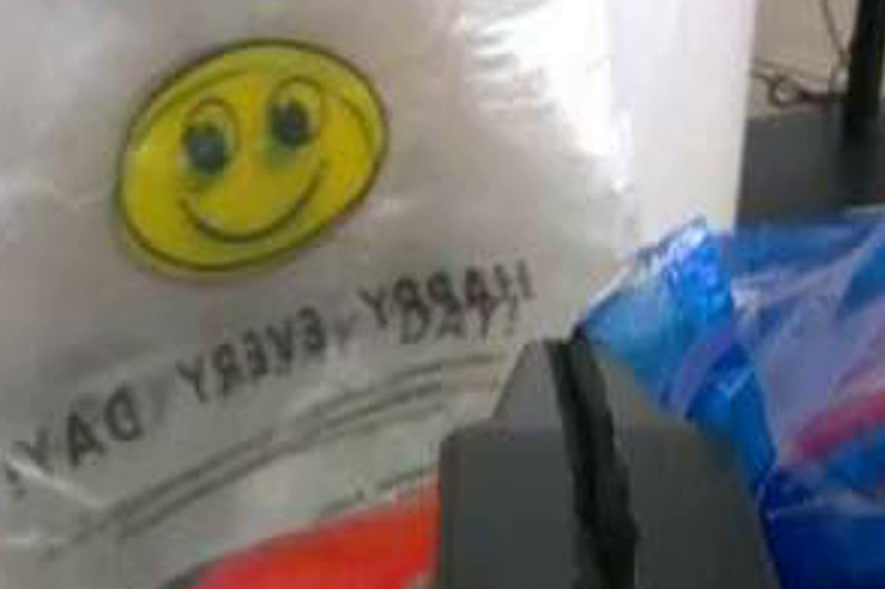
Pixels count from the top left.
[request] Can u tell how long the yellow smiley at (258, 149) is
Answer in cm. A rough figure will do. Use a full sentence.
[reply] The real-world length of the yellow smiley at (258, 149) comes to approximately 10 centimetres.
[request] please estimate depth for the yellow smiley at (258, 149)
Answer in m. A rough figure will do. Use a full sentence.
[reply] Seen from the camera, the yellow smiley at (258, 149) lies at a depth of 0.37 metres.
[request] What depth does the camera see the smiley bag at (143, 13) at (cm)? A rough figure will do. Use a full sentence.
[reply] From the viewpoint of this photo, the smiley bag at (143, 13) is 33 centimetres away.
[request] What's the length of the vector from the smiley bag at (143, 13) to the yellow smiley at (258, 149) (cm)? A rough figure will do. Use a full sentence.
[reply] The yellow smiley at (258, 149) lies at a distance from the smiley bag at (143, 13) of about 6 centimetres.
